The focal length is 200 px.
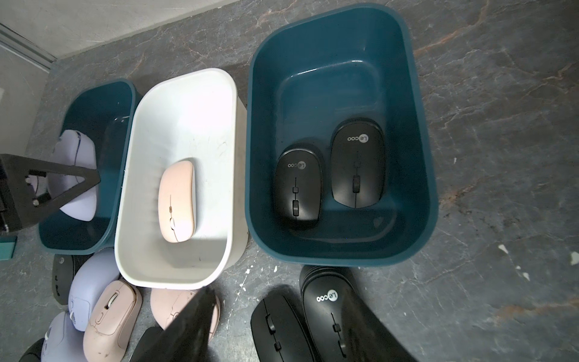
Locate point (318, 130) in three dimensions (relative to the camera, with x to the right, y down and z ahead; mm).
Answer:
(52, -61, 262)

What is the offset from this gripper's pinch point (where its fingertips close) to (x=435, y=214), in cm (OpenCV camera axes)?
(11.8, -2.7, 5.9)

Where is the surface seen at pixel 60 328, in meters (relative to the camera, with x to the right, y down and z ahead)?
(-0.324, 0.204, 0.301)

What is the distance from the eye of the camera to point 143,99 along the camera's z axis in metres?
0.276

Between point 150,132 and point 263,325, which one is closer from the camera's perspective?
point 263,325

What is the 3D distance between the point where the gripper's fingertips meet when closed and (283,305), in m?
0.152

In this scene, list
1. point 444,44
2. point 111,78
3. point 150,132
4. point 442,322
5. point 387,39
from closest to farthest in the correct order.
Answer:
point 442,322, point 387,39, point 444,44, point 150,132, point 111,78

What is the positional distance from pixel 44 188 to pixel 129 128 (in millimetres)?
106

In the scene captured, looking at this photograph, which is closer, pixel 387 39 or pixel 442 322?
pixel 442 322

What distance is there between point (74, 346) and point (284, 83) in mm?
465

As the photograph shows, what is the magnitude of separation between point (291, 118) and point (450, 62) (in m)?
0.194

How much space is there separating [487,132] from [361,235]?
16.4cm

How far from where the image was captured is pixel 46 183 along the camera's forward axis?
0.745 ft

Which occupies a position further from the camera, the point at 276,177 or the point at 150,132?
the point at 150,132

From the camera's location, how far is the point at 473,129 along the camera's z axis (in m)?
0.215

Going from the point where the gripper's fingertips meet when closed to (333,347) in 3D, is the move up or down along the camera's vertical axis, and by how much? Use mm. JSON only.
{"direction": "down", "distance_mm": 96}

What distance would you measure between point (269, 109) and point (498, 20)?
0.903ft

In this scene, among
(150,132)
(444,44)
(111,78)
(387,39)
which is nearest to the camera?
(387,39)

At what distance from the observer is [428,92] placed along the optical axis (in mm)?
235

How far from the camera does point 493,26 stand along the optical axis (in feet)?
0.752

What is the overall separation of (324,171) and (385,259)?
0.114 meters

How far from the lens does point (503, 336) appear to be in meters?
0.177

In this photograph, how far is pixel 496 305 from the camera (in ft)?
0.598

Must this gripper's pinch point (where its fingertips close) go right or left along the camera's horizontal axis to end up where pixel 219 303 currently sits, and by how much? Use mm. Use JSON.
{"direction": "left", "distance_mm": 75}

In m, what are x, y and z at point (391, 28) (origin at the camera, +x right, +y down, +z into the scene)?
(0.114, -0.144, 0.205)

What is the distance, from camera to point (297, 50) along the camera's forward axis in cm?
25.5

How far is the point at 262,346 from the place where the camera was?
0.217 m
